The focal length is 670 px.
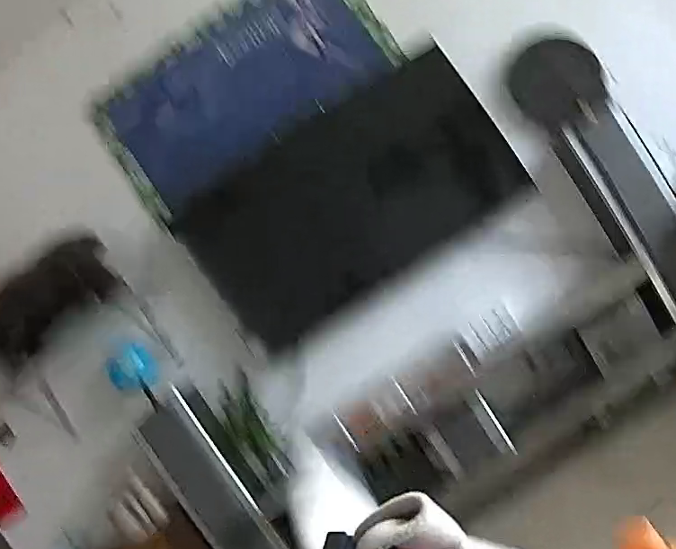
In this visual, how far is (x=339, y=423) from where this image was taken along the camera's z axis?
2.357 m

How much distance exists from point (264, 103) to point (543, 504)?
1738 millimetres

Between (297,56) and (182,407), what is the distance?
4.495 ft

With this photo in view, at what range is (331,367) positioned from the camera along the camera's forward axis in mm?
2439

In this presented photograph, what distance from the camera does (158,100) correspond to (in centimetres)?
252.9

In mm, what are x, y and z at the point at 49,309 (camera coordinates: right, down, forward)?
(-1077, 100, 2353)

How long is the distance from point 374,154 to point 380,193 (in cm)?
14.4

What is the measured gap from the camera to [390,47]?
2423 mm

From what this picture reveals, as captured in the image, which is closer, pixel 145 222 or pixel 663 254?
pixel 663 254

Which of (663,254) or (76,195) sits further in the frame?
(76,195)

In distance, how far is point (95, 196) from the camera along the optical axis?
2.549 metres

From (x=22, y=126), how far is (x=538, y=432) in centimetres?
238.4

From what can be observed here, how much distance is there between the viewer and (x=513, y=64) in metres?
2.340

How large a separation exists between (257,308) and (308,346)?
234 mm

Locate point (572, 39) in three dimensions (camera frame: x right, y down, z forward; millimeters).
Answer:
(852, -906, 2305)

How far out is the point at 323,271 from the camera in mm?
2413

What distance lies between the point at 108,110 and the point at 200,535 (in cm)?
170.1

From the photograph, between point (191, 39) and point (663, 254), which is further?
point (191, 39)

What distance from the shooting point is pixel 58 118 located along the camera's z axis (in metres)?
2.573

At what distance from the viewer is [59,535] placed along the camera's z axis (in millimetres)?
2562

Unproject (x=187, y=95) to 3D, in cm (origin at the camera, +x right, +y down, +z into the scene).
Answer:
(-58.2, -70.9, 251.5)
